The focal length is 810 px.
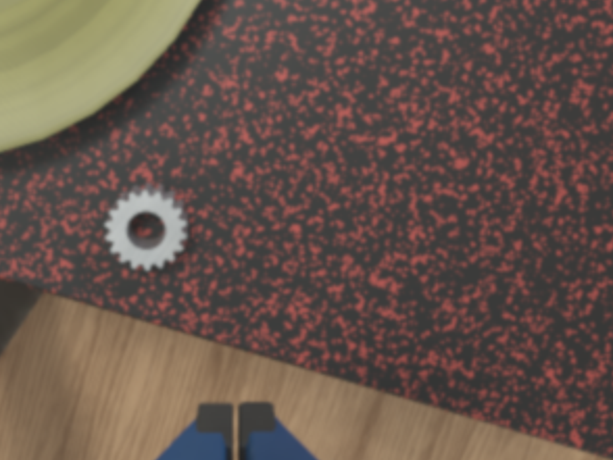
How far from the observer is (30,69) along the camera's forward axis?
27.1 centimetres

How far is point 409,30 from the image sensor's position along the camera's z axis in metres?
0.296

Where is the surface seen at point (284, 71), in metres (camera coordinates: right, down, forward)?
(-0.008, -0.058, 0.294)

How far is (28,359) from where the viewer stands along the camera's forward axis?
3.651ft

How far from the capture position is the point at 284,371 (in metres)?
1.158

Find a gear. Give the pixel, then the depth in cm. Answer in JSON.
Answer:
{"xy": [134, 240], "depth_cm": 29.3}

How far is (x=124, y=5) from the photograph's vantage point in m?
0.269

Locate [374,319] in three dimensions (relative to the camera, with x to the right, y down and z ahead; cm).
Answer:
(2.6, 3.4, 32.0)

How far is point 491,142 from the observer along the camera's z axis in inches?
12.17

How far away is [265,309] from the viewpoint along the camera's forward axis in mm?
314

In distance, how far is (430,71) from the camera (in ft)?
0.985
